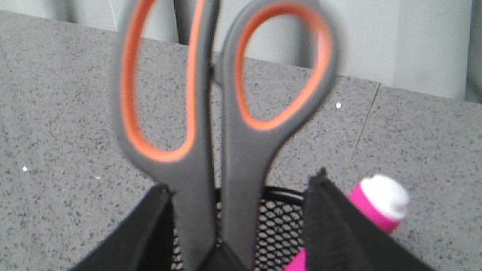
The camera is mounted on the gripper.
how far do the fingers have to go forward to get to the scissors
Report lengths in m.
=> 0.037 m
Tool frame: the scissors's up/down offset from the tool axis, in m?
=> Up 0.002 m
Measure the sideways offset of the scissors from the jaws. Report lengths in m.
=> Right 0.004 m
